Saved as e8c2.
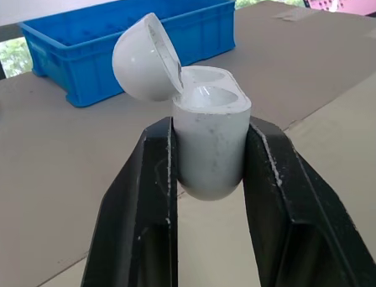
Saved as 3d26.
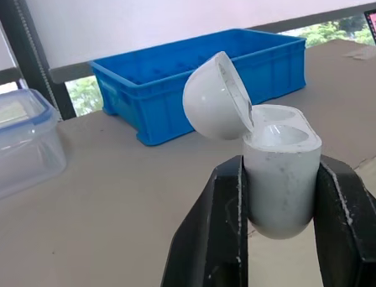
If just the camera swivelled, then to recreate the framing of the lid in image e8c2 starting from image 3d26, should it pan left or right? Right.
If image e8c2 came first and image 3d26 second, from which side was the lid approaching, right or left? Left.
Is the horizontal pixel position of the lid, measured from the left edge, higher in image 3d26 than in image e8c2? Yes.
